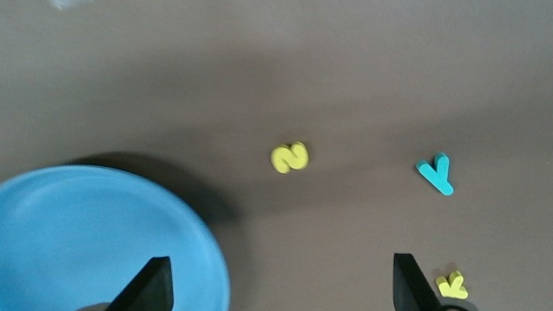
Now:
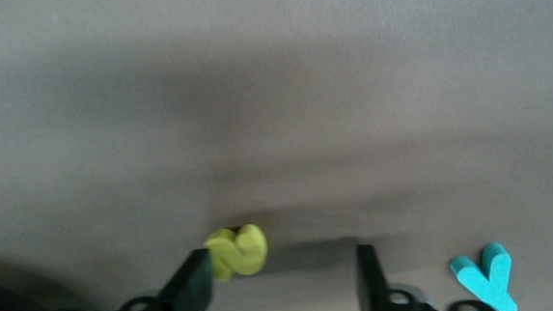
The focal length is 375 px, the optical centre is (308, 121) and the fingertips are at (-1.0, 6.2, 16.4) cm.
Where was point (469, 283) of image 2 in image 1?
[425, 173]
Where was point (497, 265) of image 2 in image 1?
[441, 163]
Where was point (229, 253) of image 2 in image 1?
[287, 156]
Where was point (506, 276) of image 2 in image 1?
[446, 169]
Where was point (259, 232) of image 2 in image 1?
[303, 146]
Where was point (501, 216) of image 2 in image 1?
[444, 136]
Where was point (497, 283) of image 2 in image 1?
[441, 174]
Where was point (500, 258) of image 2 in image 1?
[442, 159]
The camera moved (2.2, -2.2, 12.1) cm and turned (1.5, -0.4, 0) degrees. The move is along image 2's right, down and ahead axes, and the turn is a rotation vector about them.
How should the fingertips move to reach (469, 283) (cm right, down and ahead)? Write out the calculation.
Match in image 1: (425, 173)
Lens distortion: small
Corrected for the turn = (425, 173) rotated by (-1.5, 0.4, 0) degrees = (428, 183)
Disparity in y = 183 - 283 = -100 px
Pixels from centre = 183 - 121 = 62 px
Depth = (focal length * move down - pixels from centre * move ahead) / disparity = (375 * (-2.2) - 62 * 12.1) / (-100) = (-825 - 750.2) / (-100) = -1575.2 / (-100) = 15.8 cm
Right of the camera = (x - centre x) * depth / focal length = (469 - 308) * 15.8 / 375 = 6.8 cm
Down from the camera = (y - centre y) * depth / focal length = (283 - 121) * 15.8 / 375 = 6.8 cm
Offset = (right, down, depth) - fingertips = (6.8, 6.8, 15.8) - (-1.0, 6.2, 16.4) = (7.8, 0.6, -0.6) cm
Would closing now pinch that exact spot? no
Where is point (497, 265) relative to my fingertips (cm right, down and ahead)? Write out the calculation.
Match in image 1: (441, 163)
Lens distortion: small
Corrected for the turn = (441, 163) rotated by (-1.5, 0.4, 0) degrees = (444, 173)
Disparity in y = 173 - 265 = -92 px
Pixels from centre = 173 - 121 = 52 px
Depth = (focal length * move down - pixels from centre * move ahead) / disparity = (375 * (-2.2) - 52 * 12.1) / (-92) = (-825 - 629.2) / (-92) = -1454.2 / (-92) = 15.8 cm
Right of the camera = (x - centre x) * depth / focal length = (497 - 308) * 15.8 / 375 = 8.0 cm
Down from the camera = (y - centre y) * depth / focal length = (265 - 121) * 15.8 / 375 = 6.1 cm
Offset = (right, down, depth) - fingertips = (8.0, 6.1, 15.8) - (-1.0, 6.2, 16.4) = (9.0, -0.1, -0.6) cm
Would closing now pinch that exact spot? no
